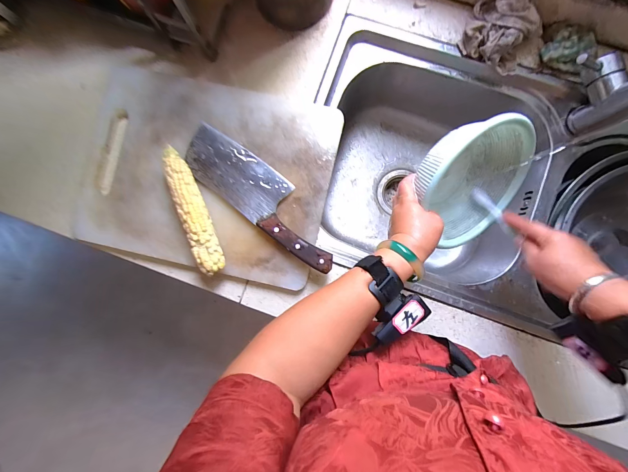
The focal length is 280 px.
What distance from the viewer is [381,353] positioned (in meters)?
0.34

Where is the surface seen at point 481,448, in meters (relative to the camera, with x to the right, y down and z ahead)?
(0.089, 0.113, 0.150)

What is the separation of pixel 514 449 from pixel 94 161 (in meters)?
0.61

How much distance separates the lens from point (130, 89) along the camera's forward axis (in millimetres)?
474

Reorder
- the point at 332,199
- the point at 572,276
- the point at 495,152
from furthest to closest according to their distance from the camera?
the point at 332,199 → the point at 495,152 → the point at 572,276

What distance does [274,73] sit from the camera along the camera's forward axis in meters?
0.47

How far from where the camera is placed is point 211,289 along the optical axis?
1.516 ft

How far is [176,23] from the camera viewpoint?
443 millimetres

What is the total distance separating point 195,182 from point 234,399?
12.64 inches

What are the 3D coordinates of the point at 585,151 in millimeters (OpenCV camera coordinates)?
(444, -139, 462)

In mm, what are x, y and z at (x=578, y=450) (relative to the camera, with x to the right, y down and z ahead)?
(149, 121, 160)

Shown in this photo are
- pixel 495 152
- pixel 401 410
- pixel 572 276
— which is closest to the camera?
pixel 401 410

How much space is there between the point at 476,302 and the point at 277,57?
51.6 centimetres

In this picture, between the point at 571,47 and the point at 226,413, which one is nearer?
the point at 226,413

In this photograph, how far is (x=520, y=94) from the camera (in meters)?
0.47

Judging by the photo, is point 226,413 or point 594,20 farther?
point 594,20

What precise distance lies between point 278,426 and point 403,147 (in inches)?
23.69

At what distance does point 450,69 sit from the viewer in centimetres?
47.9

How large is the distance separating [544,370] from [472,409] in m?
0.37

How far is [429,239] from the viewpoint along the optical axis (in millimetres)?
326

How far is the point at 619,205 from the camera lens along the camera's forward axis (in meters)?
0.49

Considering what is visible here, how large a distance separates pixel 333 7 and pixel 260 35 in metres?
0.13

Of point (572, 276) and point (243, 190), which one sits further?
point (243, 190)
